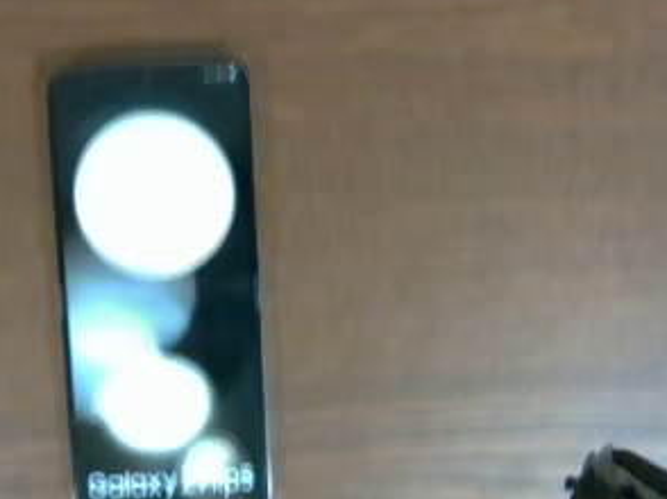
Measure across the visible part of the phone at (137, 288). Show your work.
Real size: about 7.0 cm
Edges: (60, 293), (257, 282)
Size in the image = sqrt((257 - 60)^2 + (293 - 282)^2) = 197 px
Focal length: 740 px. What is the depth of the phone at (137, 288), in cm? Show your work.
Depth = focal length * real size / size in the image = 740 * 7.0 / 197 = 26.3 cm
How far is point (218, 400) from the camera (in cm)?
26.6
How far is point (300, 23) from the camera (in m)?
0.27
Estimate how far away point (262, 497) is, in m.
0.27
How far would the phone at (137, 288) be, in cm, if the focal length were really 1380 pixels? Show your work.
Depth = focal length * real size / size in the image = 1380 * 7.0 / 197 = 49.0 cm
